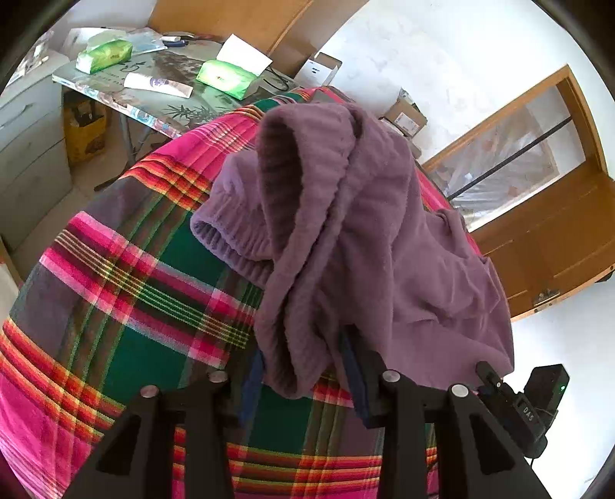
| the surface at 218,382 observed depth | 7.3 centimeters |
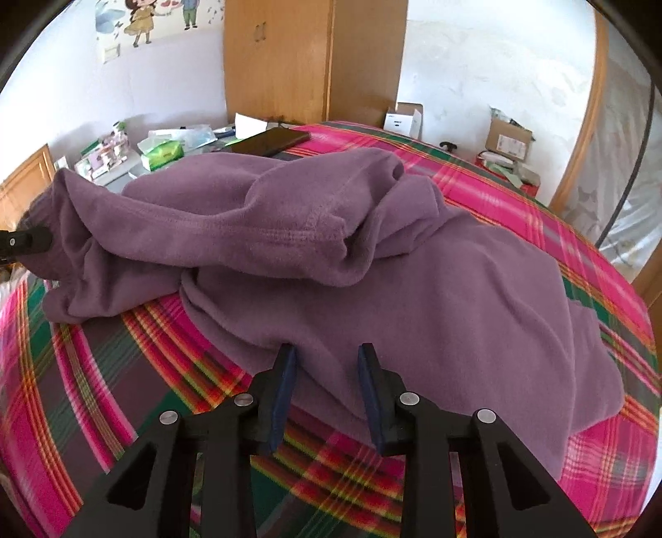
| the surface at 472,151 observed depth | 100.1 centimeters |
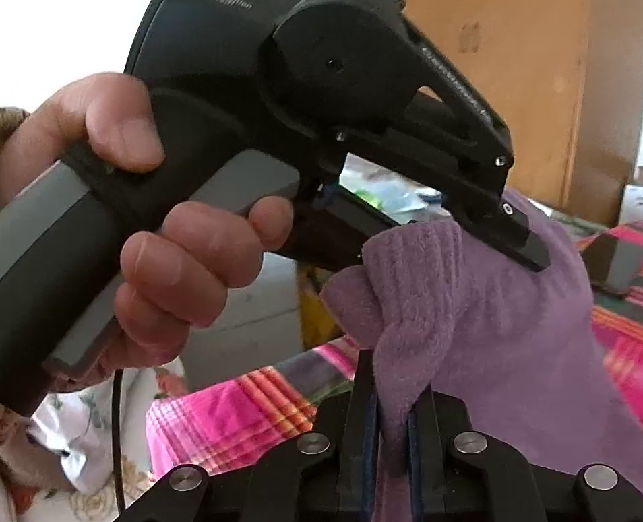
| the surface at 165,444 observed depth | 24.1 centimeters |
